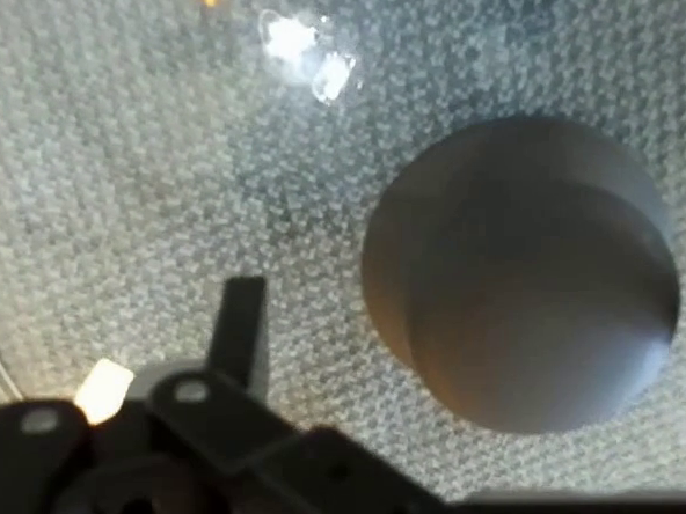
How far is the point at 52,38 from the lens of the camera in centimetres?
18.6

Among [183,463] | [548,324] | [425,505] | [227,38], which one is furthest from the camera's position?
[227,38]

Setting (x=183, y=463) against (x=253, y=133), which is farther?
(x=253, y=133)

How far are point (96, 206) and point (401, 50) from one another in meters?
0.081

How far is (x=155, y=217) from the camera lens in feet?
0.670

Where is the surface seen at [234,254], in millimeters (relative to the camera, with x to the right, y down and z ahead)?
(-27, -1, 210)

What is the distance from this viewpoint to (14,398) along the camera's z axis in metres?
0.221

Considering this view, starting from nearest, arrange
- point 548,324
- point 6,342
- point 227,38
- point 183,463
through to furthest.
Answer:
point 183,463, point 548,324, point 227,38, point 6,342

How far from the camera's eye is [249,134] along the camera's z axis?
197 millimetres

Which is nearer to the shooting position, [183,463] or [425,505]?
[425,505]

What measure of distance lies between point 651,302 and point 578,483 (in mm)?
112

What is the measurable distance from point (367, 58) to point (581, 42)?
4.9cm

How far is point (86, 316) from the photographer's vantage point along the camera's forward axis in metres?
0.214

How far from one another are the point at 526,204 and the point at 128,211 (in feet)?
0.326

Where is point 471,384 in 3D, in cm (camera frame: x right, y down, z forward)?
(2.3, 2.3, 15.6)

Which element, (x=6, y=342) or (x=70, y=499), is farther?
(x=6, y=342)

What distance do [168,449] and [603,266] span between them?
0.265 ft

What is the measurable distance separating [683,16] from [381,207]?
0.269ft

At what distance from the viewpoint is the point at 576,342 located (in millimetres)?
149

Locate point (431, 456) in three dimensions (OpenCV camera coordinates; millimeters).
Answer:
(25, 56, 239)

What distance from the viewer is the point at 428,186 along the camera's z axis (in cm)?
16.9

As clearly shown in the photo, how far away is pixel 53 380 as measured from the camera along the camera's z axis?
0.727 ft

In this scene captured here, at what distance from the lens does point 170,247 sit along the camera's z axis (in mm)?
208
